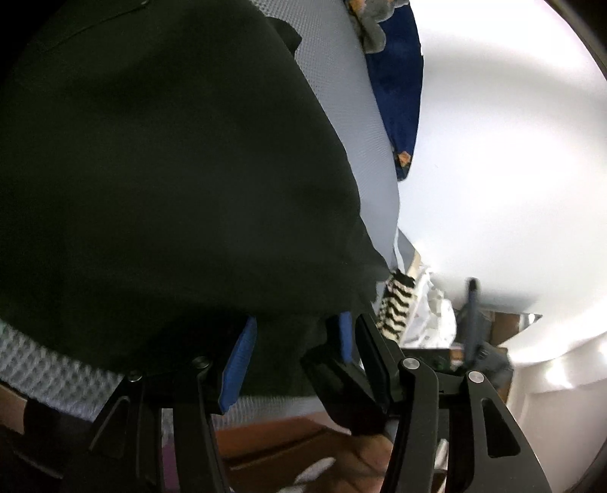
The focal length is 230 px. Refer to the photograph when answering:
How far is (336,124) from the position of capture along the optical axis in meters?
0.254

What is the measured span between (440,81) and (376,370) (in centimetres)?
59.8

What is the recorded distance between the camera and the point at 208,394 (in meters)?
0.062

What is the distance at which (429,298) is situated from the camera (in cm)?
104.1

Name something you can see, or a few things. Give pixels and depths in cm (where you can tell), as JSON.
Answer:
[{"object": "waffle-weave blanket", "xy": [38, 360]}, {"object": "black pants", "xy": [171, 171]}, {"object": "zebra-striped cloth", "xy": [395, 303], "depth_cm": 76.3}, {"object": "blue patterned cloth", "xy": [398, 95], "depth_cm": 36.4}, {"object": "pale grey mesh sheet", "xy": [353, 114]}]

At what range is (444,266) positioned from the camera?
3.103 ft

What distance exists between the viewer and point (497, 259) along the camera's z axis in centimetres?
73.4

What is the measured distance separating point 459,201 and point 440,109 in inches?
12.78

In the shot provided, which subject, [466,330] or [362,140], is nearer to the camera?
[466,330]

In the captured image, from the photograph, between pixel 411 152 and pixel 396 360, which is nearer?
pixel 396 360

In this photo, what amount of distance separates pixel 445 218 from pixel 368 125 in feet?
1.801

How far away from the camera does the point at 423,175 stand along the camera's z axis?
612mm

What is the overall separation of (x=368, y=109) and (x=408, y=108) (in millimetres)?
143

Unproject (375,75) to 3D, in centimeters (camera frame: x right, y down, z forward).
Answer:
(13.7, -34.8, 33.1)

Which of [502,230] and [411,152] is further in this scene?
[502,230]

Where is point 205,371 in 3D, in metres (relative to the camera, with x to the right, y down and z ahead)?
(-0.035, 0.040, 0.070)

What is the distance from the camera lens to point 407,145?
0.485 metres

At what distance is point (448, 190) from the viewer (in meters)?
0.613
